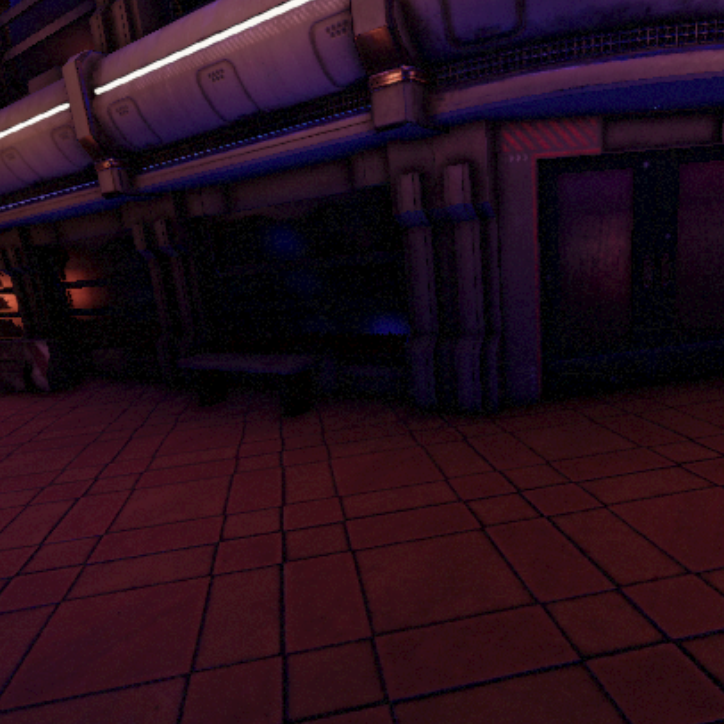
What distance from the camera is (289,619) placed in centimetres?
296

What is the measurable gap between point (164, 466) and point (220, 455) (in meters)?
0.53

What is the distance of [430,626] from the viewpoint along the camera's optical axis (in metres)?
2.76

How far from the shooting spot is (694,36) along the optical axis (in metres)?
4.87

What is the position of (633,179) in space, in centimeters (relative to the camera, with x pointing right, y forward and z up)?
(294, 621, 194)

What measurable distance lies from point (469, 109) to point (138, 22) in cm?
551

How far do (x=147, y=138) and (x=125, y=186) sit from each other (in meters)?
0.84

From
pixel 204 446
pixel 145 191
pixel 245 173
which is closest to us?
pixel 204 446

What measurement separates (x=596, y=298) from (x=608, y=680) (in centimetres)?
487

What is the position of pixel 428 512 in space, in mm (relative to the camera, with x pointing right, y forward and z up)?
(488, 4008, -1100)

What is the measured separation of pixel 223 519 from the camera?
4284 millimetres

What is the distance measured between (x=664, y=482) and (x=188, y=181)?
673 centimetres

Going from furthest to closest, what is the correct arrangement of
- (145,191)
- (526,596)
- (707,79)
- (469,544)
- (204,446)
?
(145,191), (204,446), (707,79), (469,544), (526,596)

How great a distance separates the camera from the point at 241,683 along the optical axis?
2.53 meters

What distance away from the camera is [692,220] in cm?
638

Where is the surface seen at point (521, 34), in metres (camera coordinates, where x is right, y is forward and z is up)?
(1.35, 4.98, 2.71)

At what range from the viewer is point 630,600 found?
9.11ft

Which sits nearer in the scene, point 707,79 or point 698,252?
point 707,79

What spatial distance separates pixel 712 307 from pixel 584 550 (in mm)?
4665

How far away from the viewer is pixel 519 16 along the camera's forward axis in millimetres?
4851

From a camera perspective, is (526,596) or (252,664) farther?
(526,596)

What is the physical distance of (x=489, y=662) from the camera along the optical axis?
2.46m
